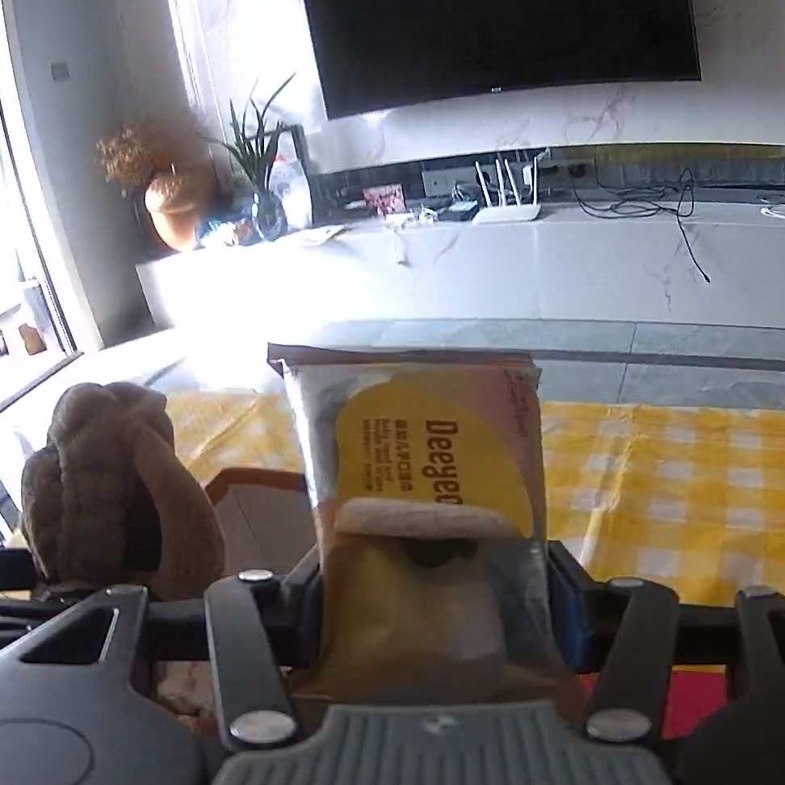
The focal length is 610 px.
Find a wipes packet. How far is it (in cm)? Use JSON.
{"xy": [422, 449], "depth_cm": 12.6}
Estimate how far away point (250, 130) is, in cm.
207.8
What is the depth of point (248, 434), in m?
0.66
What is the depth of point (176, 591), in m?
0.19
